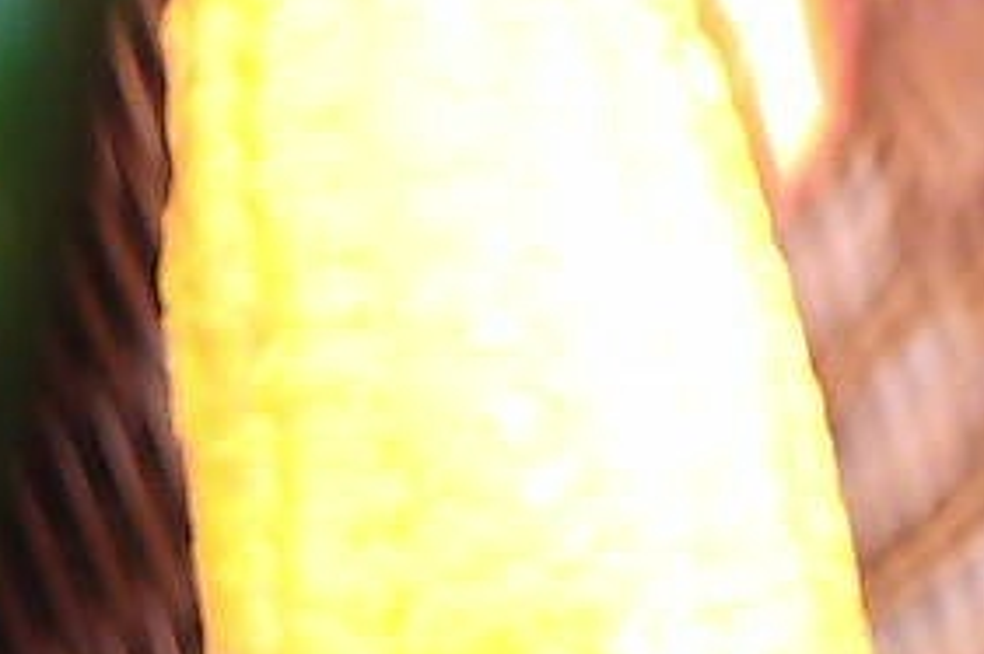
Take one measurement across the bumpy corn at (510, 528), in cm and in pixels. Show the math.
True span: about 4.0 cm
Opposite edges: (199, 582), (837, 472)
Span in the image = sqrt((837 - 199)^2 + (582 - 472)^2) = 647 px
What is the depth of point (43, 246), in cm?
15.3
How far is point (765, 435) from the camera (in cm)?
9.3
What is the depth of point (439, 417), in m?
0.087
